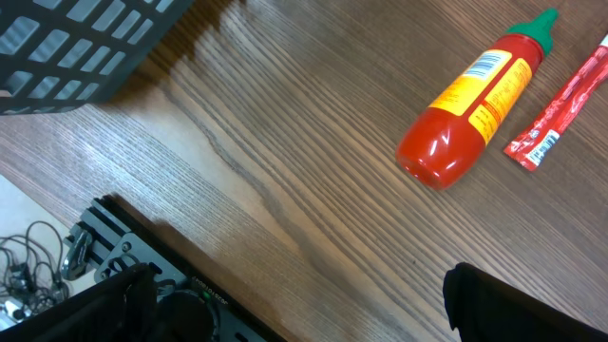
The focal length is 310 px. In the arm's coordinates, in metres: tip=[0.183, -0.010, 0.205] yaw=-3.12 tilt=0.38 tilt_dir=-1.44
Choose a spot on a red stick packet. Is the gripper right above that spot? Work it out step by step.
Red stick packet: pixel (535, 142)
Where the gripper would land: (312, 187)
Offset right in the picture ≈ 0.209 m
Offset up in the picture ≈ 0.048 m
Picture right, in the arm's axes = (cos(yaw), sin(yaw)) = (cos(-3.12), sin(-3.12)) = (-1.000, -0.022)
Picture up, in the arm's axes = (-sin(yaw), cos(yaw)) = (0.022, -1.000)
Move = offset right * picture right + offset up * picture up = 0.209 * (-1.000, -0.022) + 0.048 * (0.022, -1.000) = (-0.208, -0.053) m
New position = tip + move = (0.183, -0.010) + (-0.208, -0.053) = (-0.025, -0.063) m
Length of the move = sqrt((-0.208)^2 + (-0.053)^2) = 0.215 m
Lined up (within 0.02 m)? 0.215 >= 0.02, so no
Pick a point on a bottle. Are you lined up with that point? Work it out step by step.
Bottle: pixel (446, 139)
Where the gripper would land: (312, 187)
Offset right in the picture ≈ 0.110 m
Offset up in the picture ≈ 0.049 m
Picture right, in the arm's axes = (cos(yaw), sin(yaw)) = (cos(-3.12), sin(-3.12)) = (-1.000, -0.022)
Picture up, in the arm's axes = (-sin(yaw), cos(yaw)) = (0.022, -1.000)
Move = offset right * picture right + offset up * picture up = 0.110 * (-1.000, -0.022) + 0.049 * (0.022, -1.000) = (-0.109, -0.051) m
New position = tip + move = (0.183, -0.010) + (-0.109, -0.051) = (0.074, -0.061) m
Length of the move = sqrt((-0.109)^2 + (-0.051)^2) = 0.120 m
Lined up (within 0.02 m)? 0.120 >= 0.02, so no
